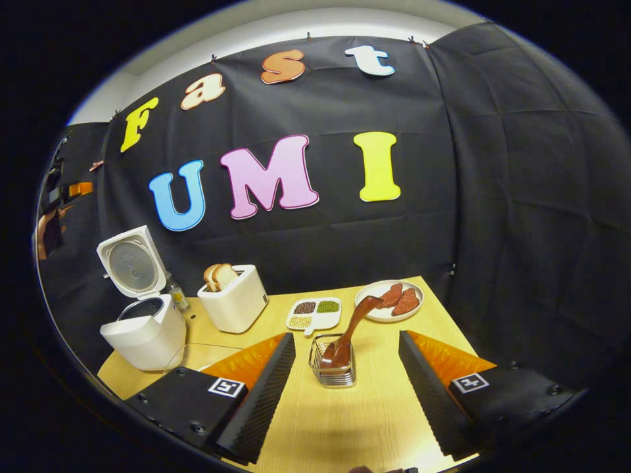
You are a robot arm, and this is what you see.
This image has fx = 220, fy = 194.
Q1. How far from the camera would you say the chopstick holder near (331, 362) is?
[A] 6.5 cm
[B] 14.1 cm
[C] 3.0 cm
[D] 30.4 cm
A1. D

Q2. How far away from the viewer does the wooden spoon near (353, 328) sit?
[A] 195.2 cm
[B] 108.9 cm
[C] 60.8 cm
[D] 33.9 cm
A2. D

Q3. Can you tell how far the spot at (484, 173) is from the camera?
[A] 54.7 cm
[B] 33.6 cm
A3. A

